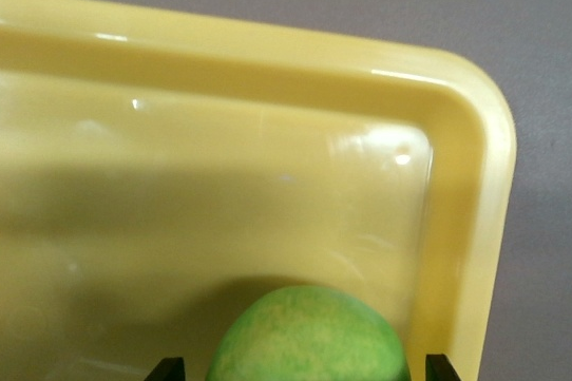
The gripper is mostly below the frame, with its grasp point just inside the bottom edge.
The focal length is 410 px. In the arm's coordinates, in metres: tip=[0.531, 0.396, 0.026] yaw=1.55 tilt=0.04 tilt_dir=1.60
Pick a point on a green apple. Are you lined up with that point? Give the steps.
Green apple: pixel (306, 351)
Spot straight below the gripper: (305, 363)
Gap right in the image ~ 0.002 m
Gap up in the image ~ 0.021 m
Image right, in the arm's axes = (cos(yaw), sin(yaw)) = (cos(1.55), sin(1.55)) = (0.021, 1.000)
Image up, in the arm's axes = (-sin(yaw), cos(yaw)) = (-1.000, 0.021)
Move = gap right * image right + gap up * image up = 0.002 * (0.021, 1.000) + 0.021 * (-1.000, 0.021) = (-0.021, 0.002) m
Goal = tip + move = (0.531, 0.396) + (-0.021, 0.002) = (0.510, 0.398) m
Distance to move = sqrt((-0.021)**2 + 0.002**2) = 0.021 m
Lined up (within 0.02 m)? 0.021 >= 0.02, so no
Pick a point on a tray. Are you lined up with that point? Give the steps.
Tray: pixel (204, 171)
Spot straight below the gripper: (305, 363)
Gap right in the image ~ -0.042 m
Gap up in the image ~ 0.077 m
Image right, in the arm's axes = (cos(yaw), sin(yaw)) = (cos(1.55), sin(1.55)) = (0.021, 1.000)
Image up, in the arm's axes = (-sin(yaw), cos(yaw)) = (-1.000, 0.021)
Move = gap right * image right + gap up * image up = -0.042 * (0.021, 1.000) + 0.077 * (-1.000, 0.021) = (-0.078, -0.040) m
Goal = tip + move = (0.531, 0.396) + (-0.078, -0.040) = (0.453, 0.356) m
Distance to move = sqrt((-0.078)**2 + (-0.040)**2) = 0.088 m
Lined up (within 0.02 m)? 0.088 >= 0.02, so no
